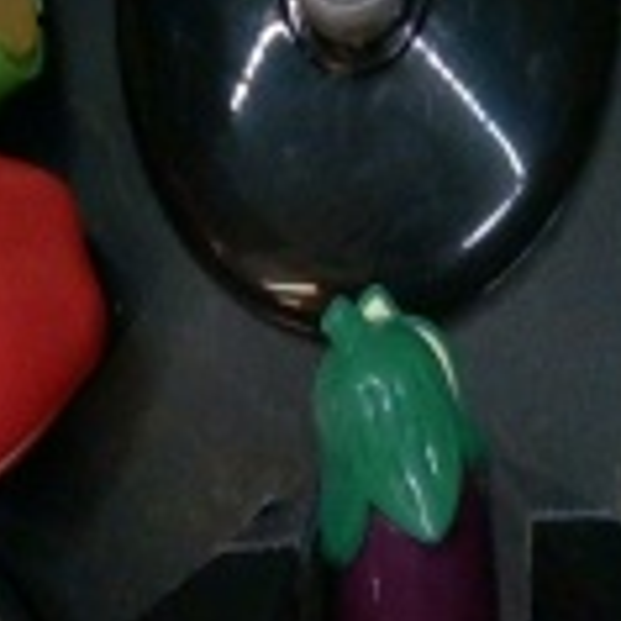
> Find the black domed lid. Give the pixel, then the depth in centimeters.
x=365, y=18, 17.0cm
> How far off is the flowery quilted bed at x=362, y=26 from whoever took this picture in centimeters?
Not in this picture
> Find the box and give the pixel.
Not in frame
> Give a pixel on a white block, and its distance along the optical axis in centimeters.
White block not visible
